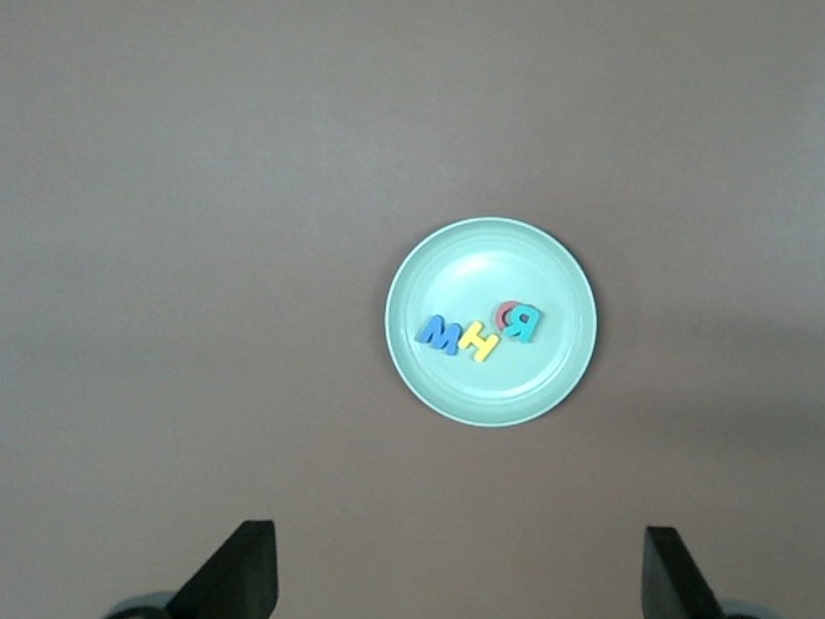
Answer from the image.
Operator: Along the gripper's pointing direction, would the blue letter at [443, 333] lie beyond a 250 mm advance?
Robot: Yes.
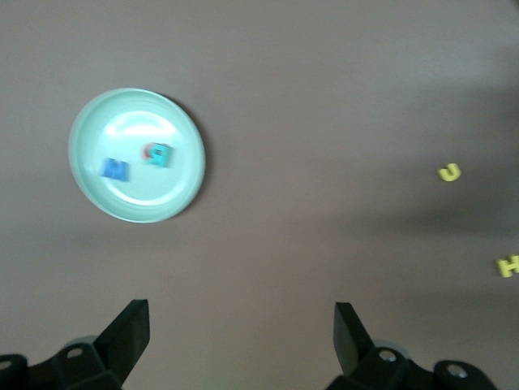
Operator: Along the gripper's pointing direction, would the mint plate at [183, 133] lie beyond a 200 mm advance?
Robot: Yes.
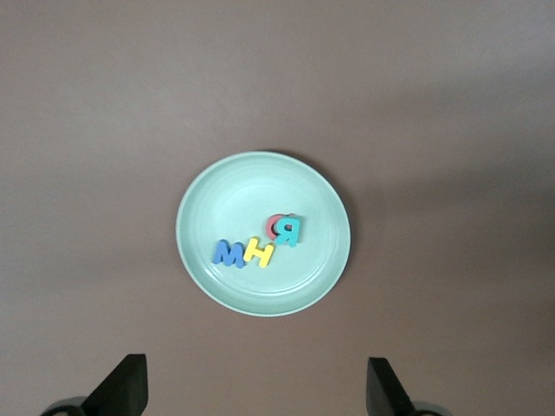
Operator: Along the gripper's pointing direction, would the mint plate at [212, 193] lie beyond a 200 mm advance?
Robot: Yes.
